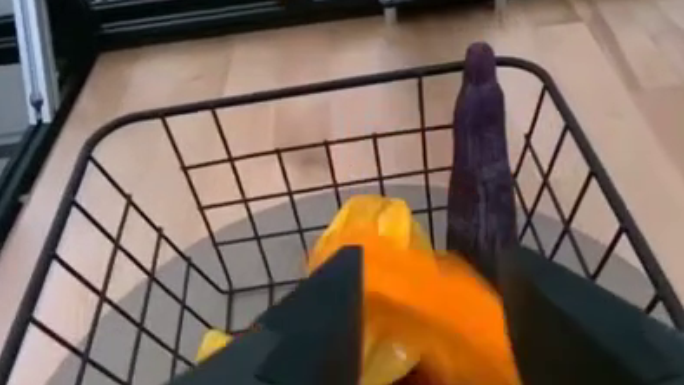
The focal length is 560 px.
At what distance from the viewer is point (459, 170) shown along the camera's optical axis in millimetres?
277

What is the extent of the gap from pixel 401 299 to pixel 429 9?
388 millimetres

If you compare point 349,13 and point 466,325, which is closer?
point 466,325

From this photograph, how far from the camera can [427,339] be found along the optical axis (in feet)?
0.767

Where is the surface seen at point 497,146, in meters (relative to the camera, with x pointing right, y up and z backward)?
(0.076, 0.022, -0.267)

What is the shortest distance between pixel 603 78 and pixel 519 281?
0.401 m

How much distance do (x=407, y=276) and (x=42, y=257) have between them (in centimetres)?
14.2

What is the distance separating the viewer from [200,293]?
0.353 meters

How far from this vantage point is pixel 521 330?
93mm

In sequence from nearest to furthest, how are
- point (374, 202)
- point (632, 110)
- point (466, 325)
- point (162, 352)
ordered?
point (466, 325)
point (374, 202)
point (162, 352)
point (632, 110)

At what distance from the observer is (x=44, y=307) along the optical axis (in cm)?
37.0

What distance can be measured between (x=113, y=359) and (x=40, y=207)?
16.3cm

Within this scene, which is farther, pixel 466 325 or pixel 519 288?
pixel 466 325

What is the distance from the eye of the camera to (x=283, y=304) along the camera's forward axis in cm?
8.0

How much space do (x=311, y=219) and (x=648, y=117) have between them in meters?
0.258

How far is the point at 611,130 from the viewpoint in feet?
1.291

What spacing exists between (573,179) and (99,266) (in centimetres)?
32.1

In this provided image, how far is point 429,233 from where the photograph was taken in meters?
0.357

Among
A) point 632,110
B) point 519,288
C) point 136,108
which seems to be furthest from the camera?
point 136,108

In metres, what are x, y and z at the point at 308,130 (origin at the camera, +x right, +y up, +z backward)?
(-0.025, 0.049, -0.446)

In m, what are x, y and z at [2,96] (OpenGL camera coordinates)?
(-0.349, 0.100, -0.608)

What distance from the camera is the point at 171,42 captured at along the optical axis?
572 mm

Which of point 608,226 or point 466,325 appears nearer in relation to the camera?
point 466,325
